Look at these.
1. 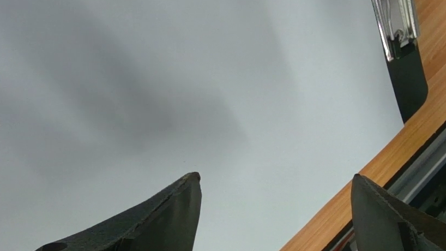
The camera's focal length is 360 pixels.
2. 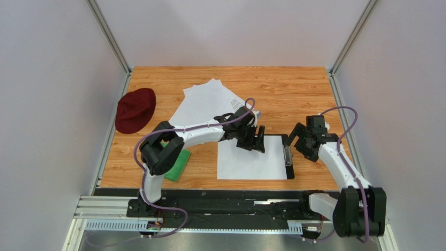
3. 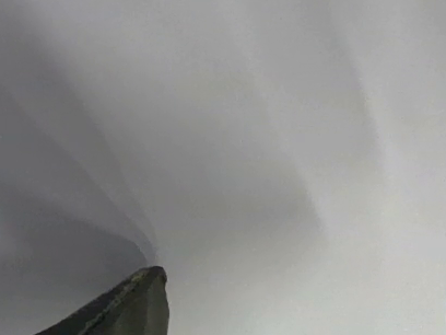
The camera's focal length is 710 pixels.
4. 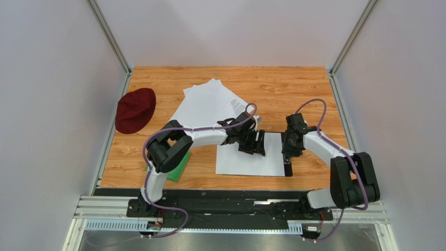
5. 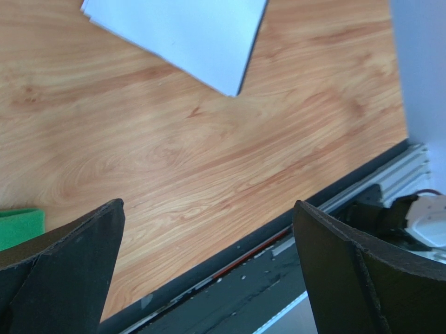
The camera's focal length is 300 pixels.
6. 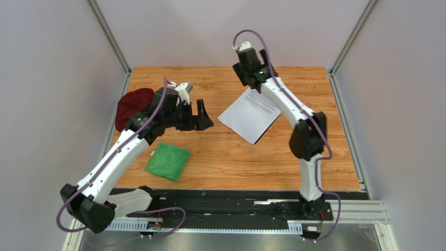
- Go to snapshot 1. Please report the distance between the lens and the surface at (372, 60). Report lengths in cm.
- ~22.7 cm.
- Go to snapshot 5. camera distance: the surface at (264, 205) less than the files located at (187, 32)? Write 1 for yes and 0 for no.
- 0
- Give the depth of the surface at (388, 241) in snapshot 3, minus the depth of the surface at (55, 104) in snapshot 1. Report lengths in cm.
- 3.6 cm.
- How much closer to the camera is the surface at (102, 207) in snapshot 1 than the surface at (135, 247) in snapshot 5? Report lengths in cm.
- 19.9 cm.
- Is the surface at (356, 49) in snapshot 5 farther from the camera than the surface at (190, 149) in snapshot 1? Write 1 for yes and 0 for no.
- 1
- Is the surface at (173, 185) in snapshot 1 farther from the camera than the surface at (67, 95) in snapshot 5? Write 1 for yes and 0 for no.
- 0
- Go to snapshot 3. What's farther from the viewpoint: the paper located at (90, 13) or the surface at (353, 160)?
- The surface at (353, 160).
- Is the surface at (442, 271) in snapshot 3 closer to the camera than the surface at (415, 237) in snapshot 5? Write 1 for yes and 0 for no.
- 1
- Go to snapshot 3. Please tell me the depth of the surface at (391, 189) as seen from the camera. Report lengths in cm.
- ~18.3 cm.
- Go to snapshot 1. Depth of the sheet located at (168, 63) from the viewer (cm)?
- ~16.7 cm.
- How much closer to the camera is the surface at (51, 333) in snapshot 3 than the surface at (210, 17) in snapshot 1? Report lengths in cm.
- 6.1 cm.
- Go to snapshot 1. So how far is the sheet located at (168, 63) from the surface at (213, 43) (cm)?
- ~2.4 cm.
